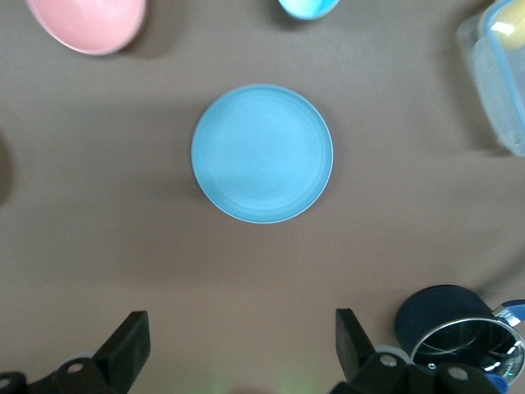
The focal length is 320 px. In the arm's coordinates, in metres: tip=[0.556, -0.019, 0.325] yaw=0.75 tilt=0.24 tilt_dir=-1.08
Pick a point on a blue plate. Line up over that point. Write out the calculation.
Blue plate: pixel (263, 151)
Going straight down, the gripper lands at: (268, 163)
Gap right in the picture ≈ -0.007 m
Gap up in the picture ≈ 0.019 m
Picture right, in the arm's axes = (cos(yaw), sin(yaw)) = (cos(0.75), sin(0.75)) = (0.732, 0.682)
Picture up, in the arm's axes = (-sin(yaw), cos(yaw)) = (-0.682, 0.732)
Move = gap right · picture right + gap up · picture up = -0.007 · (0.732, 0.682) + 0.019 · (-0.682, 0.732) = (-0.018, 0.009) m
Goal = tip + move = (0.556, -0.019) + (-0.018, 0.009) = (0.538, -0.010) m
Distance to move = √((-0.018)² + 0.009²) = 0.02012 m
Lined up before the move (within 0.02 m)? 0.02012 ≥ 0.02, so no
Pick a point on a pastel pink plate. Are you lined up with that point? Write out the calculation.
Pastel pink plate: pixel (90, 26)
Going straight down, the gripper lands at: (268, 163)
Gap right in the picture ≈ -0.227 m
Gap up in the picture ≈ 0.184 m
Picture right, in the arm's axes = (cos(yaw), sin(yaw)) = (cos(0.75), sin(0.75)) = (0.732, 0.682)
Picture up, in the arm's axes = (-sin(yaw), cos(yaw)) = (-0.682, 0.732)
Move = gap right · picture right + gap up · picture up = -0.227 · (0.732, 0.682) + 0.184 · (-0.682, 0.732) = (-0.292, -0.020) m
Goal = tip + move = (0.556, -0.019) + (-0.292, -0.020) = (0.264, -0.039) m
Distance to move = √((-0.292)² + (-0.020)²) = 0.293 m
Lined up (within 0.02 m)? 0.293 ≥ 0.02, so no
